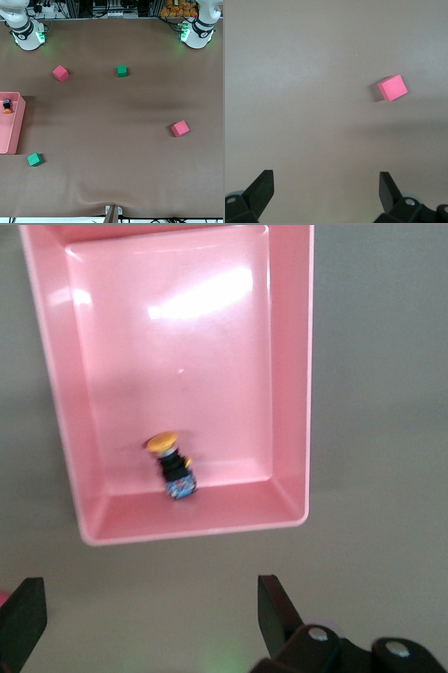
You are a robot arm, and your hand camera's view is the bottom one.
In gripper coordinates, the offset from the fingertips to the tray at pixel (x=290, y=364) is 5.2 in to the right, 4.9 in up and 8.7 in forward.
